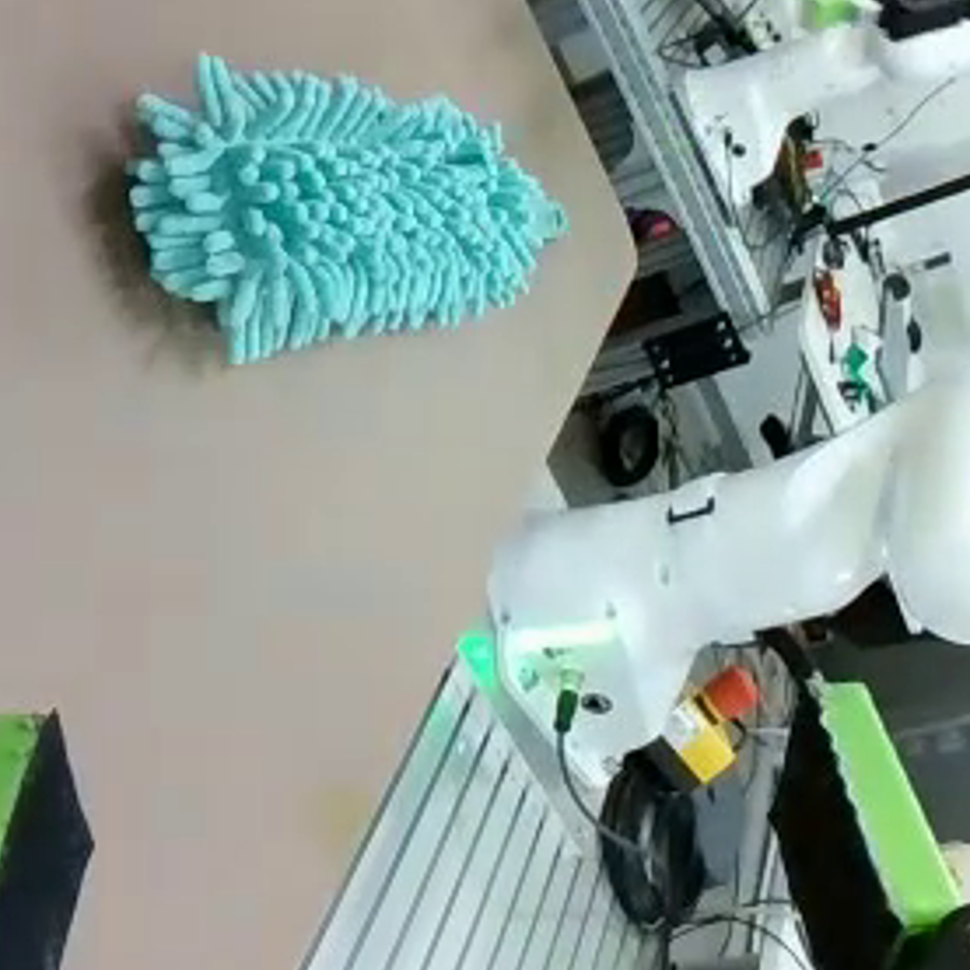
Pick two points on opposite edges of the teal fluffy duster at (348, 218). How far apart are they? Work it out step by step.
True size ≈ 11.0 cm
Edges: (323, 79), (369, 330)
Apparent size = √((369 − 323)² + (330 − 79)²) = 255 px
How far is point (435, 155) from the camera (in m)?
0.604
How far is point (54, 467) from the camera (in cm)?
39.4
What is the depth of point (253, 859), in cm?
42.1
